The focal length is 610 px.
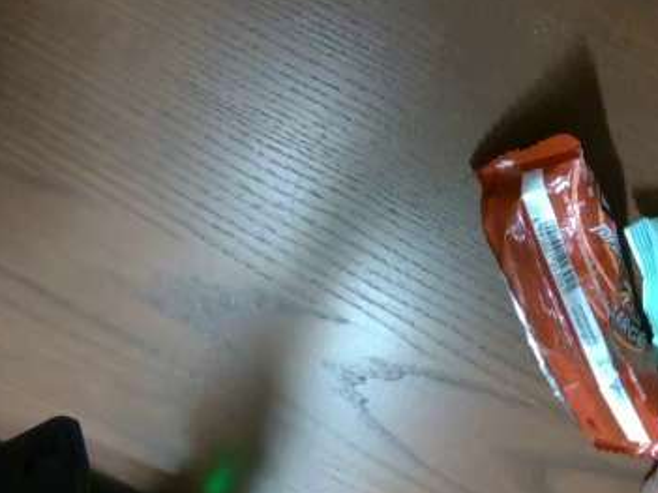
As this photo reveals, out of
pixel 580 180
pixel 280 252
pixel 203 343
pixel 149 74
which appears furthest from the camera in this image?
pixel 203 343

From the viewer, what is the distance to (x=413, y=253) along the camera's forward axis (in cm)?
27.8

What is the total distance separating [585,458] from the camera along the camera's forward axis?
315mm

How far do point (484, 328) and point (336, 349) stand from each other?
0.076 metres

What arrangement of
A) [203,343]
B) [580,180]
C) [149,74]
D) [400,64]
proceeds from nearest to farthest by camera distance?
[580,180], [400,64], [149,74], [203,343]

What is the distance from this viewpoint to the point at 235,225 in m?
0.290

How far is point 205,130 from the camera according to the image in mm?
270

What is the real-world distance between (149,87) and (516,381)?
22.1 centimetres

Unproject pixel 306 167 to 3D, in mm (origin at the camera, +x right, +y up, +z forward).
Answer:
(-9, 35, 269)

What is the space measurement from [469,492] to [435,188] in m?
0.188

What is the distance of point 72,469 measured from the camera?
100 millimetres

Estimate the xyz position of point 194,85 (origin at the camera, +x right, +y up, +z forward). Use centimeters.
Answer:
(-5.7, 6.8, 26.1)

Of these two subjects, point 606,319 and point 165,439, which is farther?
point 165,439

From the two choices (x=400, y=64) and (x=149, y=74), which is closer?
(x=400, y=64)

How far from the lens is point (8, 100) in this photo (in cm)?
28.3

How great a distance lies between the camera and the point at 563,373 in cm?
25.3

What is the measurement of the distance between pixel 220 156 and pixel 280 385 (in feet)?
0.430

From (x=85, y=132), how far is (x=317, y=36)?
0.388 feet

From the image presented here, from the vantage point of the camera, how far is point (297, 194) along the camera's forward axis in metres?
0.276

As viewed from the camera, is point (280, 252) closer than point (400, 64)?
No

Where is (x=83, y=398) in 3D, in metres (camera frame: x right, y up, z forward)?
(-0.144, -0.089, 0.370)

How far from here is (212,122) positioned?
26.8 cm
